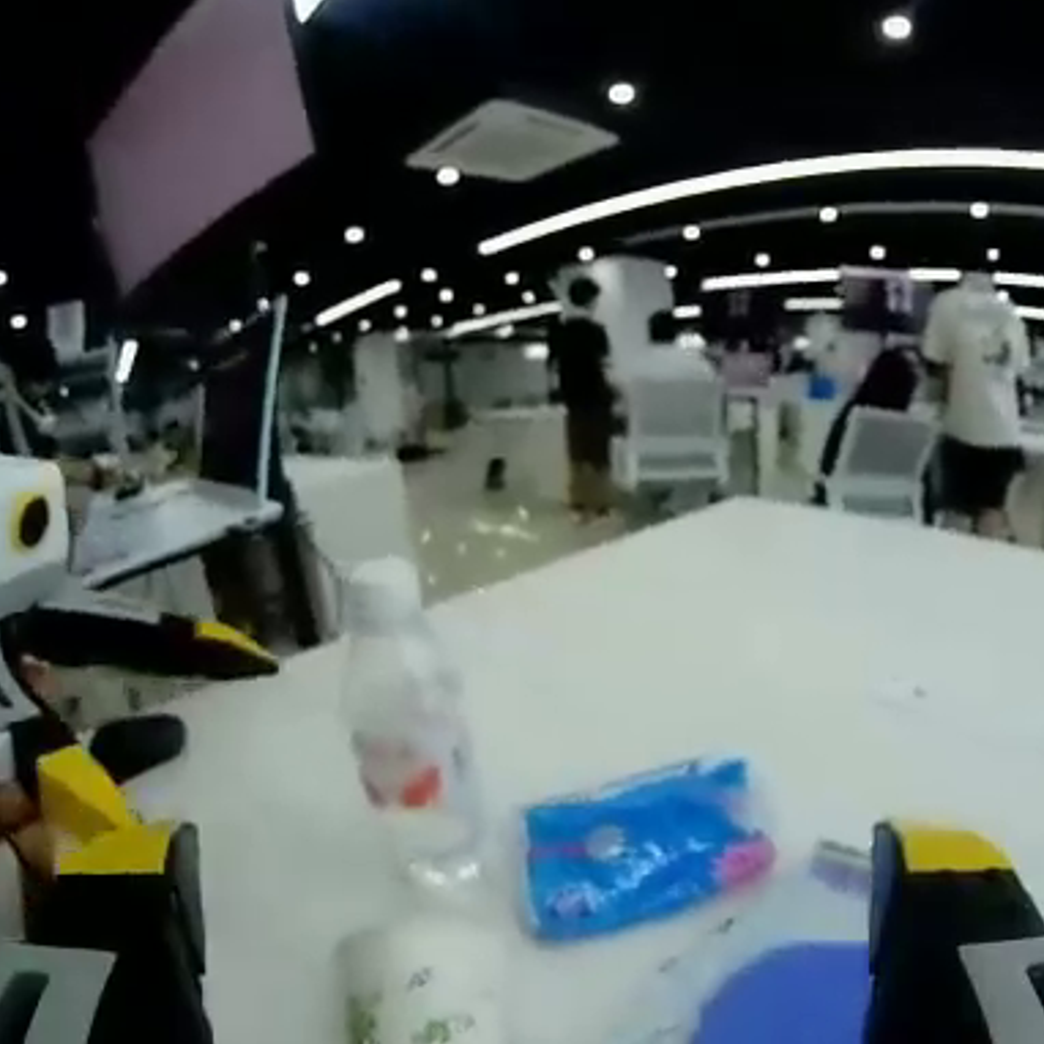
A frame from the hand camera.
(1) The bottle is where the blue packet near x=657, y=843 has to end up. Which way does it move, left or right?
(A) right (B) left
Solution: (B) left
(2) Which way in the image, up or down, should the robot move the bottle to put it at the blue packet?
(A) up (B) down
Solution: (B) down
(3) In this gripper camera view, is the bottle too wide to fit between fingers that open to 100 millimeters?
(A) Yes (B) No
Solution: (B) No
